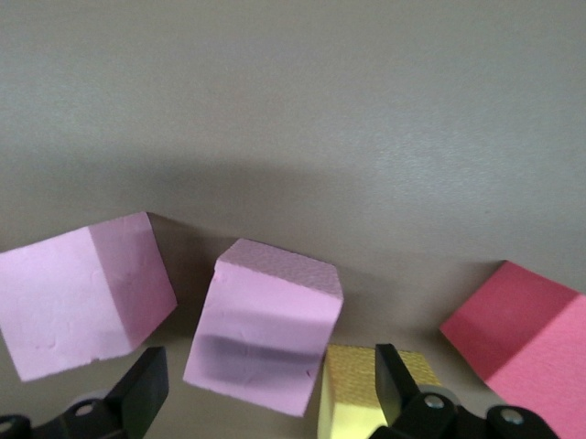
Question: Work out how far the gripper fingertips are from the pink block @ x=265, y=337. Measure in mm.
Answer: 8

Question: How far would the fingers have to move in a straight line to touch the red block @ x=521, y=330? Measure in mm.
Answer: 118

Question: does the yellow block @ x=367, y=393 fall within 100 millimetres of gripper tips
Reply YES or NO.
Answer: YES

